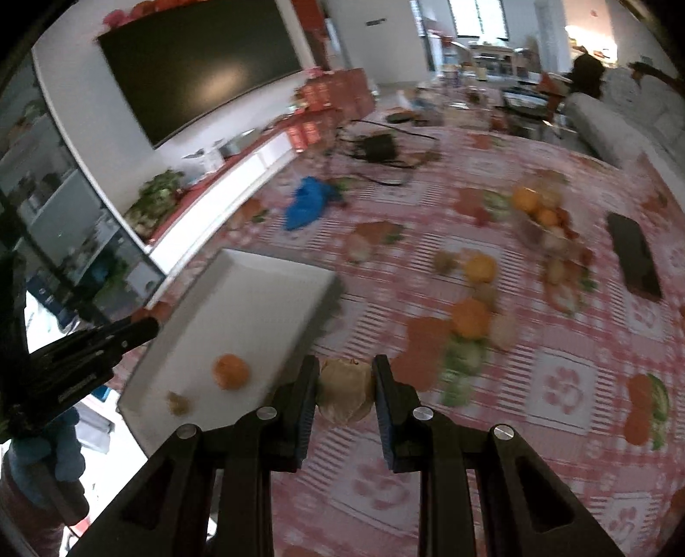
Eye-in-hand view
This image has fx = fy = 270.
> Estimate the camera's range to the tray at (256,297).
12.7in
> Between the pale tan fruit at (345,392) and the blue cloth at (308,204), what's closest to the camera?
The pale tan fruit
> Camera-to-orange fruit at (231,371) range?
9.0in
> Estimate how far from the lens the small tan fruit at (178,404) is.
8.9in
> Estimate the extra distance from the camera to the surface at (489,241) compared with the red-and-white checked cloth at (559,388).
5.0in
